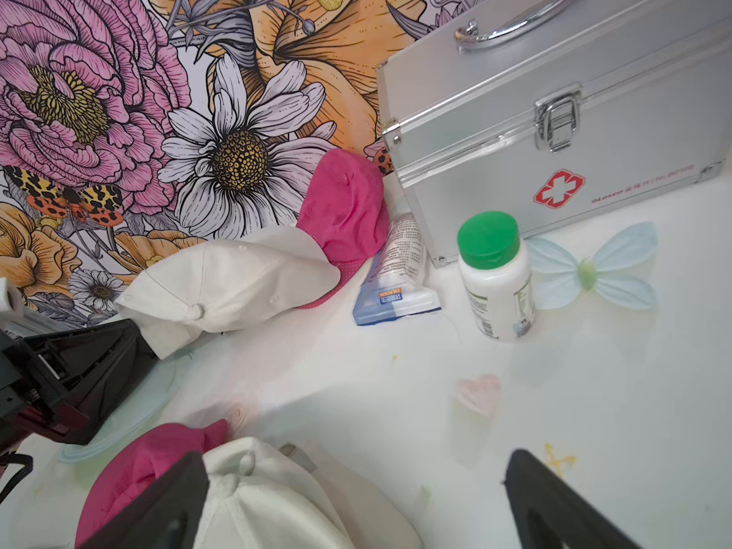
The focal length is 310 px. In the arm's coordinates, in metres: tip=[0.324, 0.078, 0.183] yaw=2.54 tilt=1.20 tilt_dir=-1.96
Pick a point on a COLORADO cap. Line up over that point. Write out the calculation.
COLORADO cap: pixel (256, 498)
Where the gripper would land: (474, 516)
Offset right in the picture ~ -0.114 m
Offset up in the picture ~ 0.004 m
Picture right, in the arm's axes = (cos(yaw), sin(yaw)) = (cos(2.54), sin(2.54)) = (-0.824, 0.566)
Picture up, in the arm's axes = (-sin(yaw), cos(yaw)) = (-0.566, -0.824)
Move = offset right * picture right + offset up * picture up = -0.114 * (-0.824, 0.566) + 0.004 * (-0.566, -0.824) = (0.092, -0.068) m
New position = tip + move = (0.324, 0.078) + (0.092, -0.068) = (0.416, 0.010) m
Length of the move = sqrt(0.092**2 + (-0.068)**2) = 0.114 m
Lined up before the move (within 0.02 m)? 0.114 >= 0.02, so no
